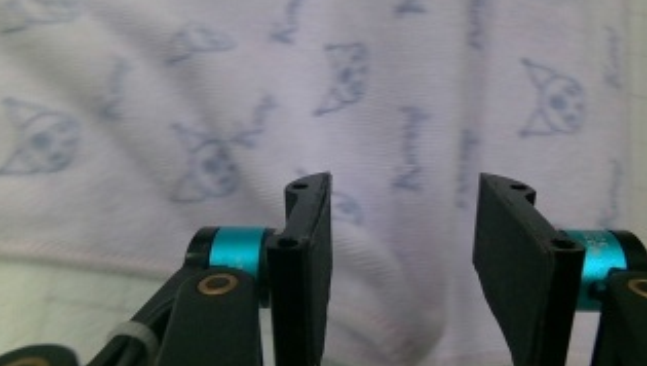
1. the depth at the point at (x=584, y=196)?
approximately 6.8 inches
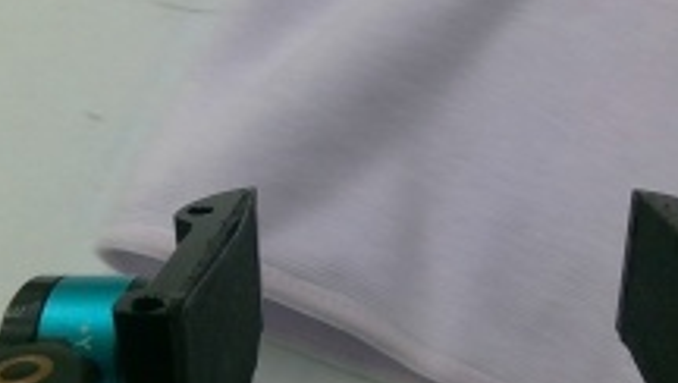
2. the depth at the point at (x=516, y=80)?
approximately 7.5 inches
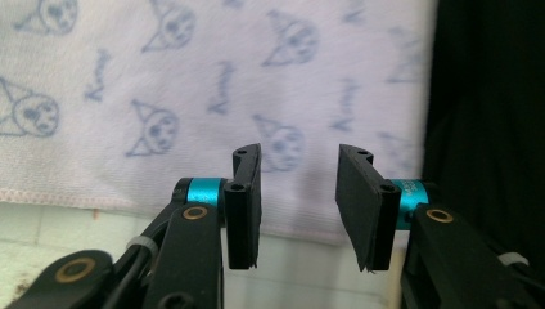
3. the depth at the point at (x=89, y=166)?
approximately 5.3 inches
